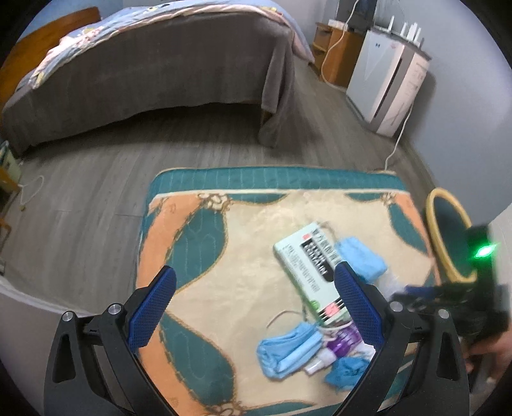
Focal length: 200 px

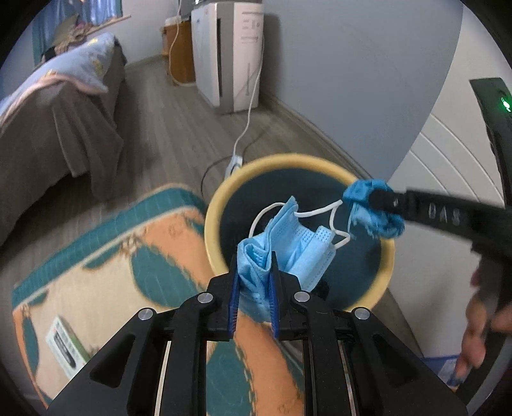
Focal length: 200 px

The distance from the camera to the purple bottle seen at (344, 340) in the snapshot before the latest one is 17.9 cm.
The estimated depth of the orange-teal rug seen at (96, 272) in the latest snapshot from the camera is 20.3 cm.
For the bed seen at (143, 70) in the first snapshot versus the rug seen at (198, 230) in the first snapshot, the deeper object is the bed.
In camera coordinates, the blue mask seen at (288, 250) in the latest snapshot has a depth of 12.8 cm.
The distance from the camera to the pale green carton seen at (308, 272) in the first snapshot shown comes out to 23.2 cm.
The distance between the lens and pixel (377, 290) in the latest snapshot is 19.0 cm.
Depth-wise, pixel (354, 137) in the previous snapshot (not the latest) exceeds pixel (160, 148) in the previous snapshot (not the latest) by 18.1 cm.
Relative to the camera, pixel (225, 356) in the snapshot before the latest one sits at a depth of 18.3 cm.
